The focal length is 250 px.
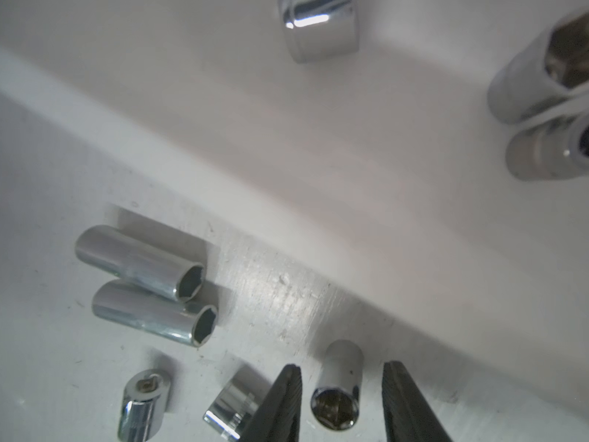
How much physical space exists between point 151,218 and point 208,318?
0.048 m

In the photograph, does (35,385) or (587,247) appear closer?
(587,247)

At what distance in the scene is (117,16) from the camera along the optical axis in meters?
0.100

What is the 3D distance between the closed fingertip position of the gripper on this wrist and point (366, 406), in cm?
3.0

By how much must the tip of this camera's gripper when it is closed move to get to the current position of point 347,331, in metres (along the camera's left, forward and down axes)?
(-0.008, 0.008, -0.010)

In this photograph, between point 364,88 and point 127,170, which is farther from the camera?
point 127,170

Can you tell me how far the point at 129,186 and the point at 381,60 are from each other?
11.2cm

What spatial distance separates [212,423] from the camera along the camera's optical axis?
0.110 meters

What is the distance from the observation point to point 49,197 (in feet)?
0.411

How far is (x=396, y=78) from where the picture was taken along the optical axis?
0.083 m

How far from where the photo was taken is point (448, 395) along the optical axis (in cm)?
9.3

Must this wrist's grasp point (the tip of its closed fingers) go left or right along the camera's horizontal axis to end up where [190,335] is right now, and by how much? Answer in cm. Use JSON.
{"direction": "left", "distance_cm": 5.8}

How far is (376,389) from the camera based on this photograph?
0.102 metres

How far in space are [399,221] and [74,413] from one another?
196 millimetres

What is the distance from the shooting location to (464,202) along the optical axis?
0.083 m

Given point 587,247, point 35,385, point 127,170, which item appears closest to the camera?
point 587,247

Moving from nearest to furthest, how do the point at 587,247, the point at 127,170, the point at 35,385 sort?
1. the point at 587,247
2. the point at 127,170
3. the point at 35,385

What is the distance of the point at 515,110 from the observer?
0.227 ft

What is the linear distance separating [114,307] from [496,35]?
0.556 ft

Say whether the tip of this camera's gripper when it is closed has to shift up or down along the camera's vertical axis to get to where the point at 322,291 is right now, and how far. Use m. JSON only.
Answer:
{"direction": "up", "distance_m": 0.026}

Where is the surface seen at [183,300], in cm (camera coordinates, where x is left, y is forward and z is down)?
(4.7, 11.1, 3.2)

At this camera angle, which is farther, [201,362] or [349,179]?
[201,362]

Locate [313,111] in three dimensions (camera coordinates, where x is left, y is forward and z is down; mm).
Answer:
(-8, 91, -37)

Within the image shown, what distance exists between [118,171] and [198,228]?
0.136 feet

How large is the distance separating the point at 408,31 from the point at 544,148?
0.054 meters

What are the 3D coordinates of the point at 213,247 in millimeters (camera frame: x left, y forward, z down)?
(34, 109, 11)

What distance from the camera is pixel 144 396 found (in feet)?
0.396
